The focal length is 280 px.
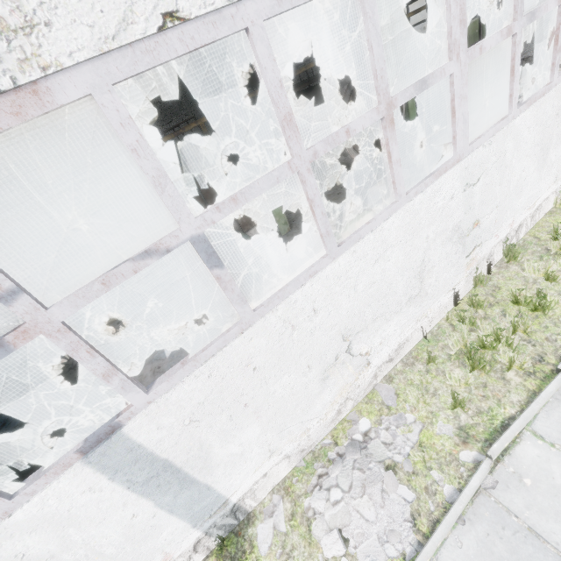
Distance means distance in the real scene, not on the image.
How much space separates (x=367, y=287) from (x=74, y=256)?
19230 millimetres

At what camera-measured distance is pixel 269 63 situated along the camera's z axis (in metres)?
2.38

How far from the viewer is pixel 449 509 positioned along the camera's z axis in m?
3.36

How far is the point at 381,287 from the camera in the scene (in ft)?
13.5

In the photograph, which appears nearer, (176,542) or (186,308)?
(176,542)

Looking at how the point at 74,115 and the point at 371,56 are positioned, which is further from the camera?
the point at 74,115

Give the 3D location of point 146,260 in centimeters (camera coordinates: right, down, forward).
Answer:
(-113, -17, 237)

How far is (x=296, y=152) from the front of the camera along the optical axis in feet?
9.07

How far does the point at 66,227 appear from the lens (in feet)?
54.2

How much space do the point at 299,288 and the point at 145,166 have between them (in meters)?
1.96

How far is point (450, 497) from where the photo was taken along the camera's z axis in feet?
11.3

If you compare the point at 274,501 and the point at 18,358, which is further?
the point at 18,358

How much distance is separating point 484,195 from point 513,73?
177cm

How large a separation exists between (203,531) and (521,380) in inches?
194

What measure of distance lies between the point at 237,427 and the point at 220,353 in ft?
3.74

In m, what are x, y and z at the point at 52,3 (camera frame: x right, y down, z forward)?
(-1.33, -1.61, 1.63)

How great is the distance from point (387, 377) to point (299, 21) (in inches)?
909

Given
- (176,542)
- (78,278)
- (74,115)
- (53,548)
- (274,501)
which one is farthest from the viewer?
(78,278)

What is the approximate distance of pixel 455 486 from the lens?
3.50 m

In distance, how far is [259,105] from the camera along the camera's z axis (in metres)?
13.7

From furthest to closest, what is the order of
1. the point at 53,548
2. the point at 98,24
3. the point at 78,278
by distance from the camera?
the point at 78,278, the point at 53,548, the point at 98,24

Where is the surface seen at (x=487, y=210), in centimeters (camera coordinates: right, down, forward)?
(371, -125, 502)

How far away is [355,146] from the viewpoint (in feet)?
36.5
